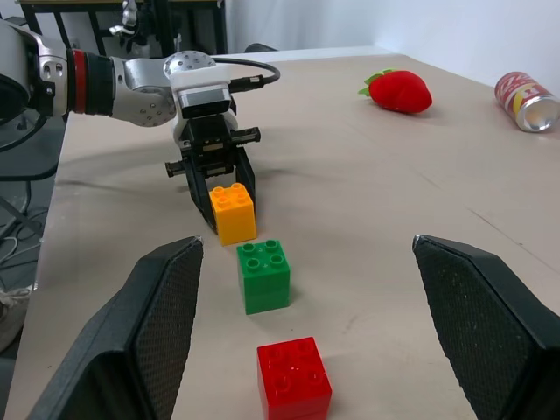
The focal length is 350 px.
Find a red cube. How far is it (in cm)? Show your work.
Pixel: (294, 378)
Endpoints: (259, 387), (327, 376)
Size in pixels = sqrt((327 - 259)^2 + (387 - 376)^2) = 69 px
True size ≈ 3.3 cm
Distance = focal length * true size / size in pixels = 350 * 3.3 / 69 = 16.7 cm
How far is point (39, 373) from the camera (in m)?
0.207
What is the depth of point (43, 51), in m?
0.289
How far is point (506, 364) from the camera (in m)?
0.064
